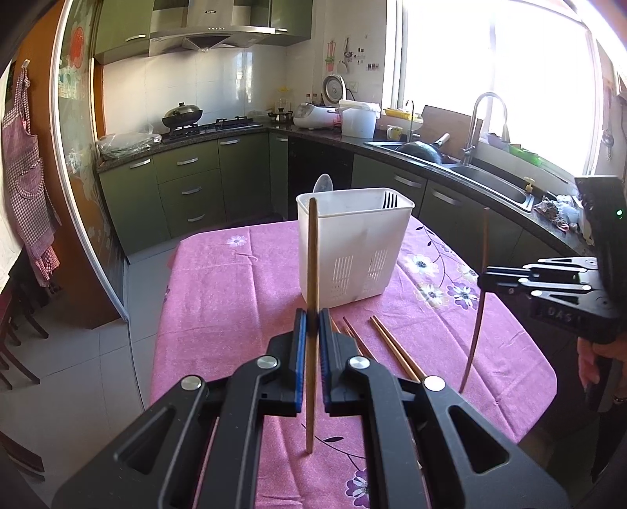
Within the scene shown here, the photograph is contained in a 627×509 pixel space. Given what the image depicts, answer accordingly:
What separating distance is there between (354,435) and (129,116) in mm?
2250

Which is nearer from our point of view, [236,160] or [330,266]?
[330,266]

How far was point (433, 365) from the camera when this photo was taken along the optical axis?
0.265 m

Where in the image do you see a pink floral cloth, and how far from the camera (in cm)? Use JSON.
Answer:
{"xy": [220, 282], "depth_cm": 38.1}

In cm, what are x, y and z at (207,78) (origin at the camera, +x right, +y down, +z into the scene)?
(-88.3, -152.2, 148.9)

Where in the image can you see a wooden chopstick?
[312, 274]

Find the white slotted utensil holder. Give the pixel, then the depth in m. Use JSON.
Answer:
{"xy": [355, 243], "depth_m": 0.280}

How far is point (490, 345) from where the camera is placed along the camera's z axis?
0.917 feet

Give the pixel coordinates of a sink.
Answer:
(490, 184)

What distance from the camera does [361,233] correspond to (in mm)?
274

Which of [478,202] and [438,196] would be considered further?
[438,196]

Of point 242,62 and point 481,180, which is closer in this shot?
point 481,180

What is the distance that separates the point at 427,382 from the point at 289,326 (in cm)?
27.2

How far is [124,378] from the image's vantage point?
31.13 inches

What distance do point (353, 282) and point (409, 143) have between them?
38.85 inches

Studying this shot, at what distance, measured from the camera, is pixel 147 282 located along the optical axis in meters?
1.331

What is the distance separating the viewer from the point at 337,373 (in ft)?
0.236

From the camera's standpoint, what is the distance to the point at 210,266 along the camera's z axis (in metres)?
0.412

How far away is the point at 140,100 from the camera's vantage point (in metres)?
1.244

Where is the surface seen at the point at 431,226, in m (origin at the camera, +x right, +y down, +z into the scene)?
(0.464, -0.118, 0.845)

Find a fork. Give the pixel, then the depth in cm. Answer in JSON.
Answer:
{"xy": [390, 198], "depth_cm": 31.8}

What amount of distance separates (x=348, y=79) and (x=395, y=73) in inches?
14.84
